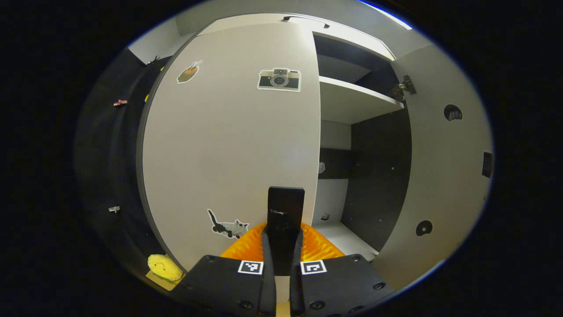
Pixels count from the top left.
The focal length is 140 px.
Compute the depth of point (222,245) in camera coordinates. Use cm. 15.4 centimetres
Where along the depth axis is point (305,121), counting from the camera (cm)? 15.5 centimetres
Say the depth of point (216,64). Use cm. 14.0 centimetres
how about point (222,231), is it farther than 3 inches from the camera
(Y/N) Y
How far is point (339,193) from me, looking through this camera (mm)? 472 millimetres
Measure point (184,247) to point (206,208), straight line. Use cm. 11.8 centimetres
